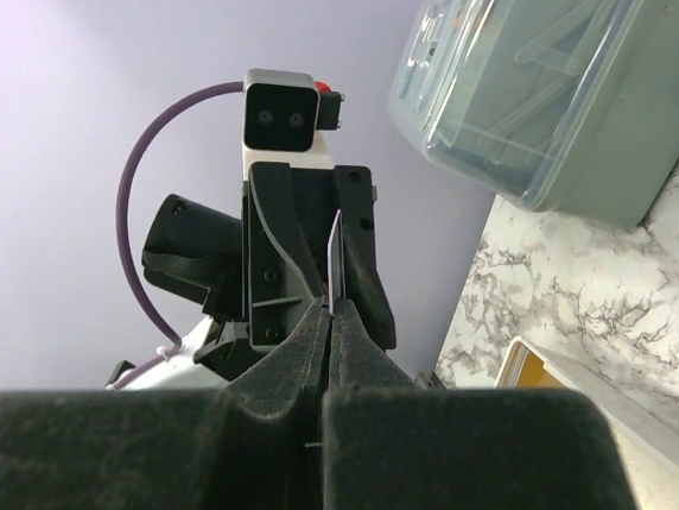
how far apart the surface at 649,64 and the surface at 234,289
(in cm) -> 36.2 centimetres
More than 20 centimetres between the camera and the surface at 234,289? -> yes
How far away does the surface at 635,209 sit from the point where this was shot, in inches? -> 15.7 inches
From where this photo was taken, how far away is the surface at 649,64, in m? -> 0.350 metres
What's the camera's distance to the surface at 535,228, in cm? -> 59.6 centimetres
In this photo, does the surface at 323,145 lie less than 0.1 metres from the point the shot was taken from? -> no
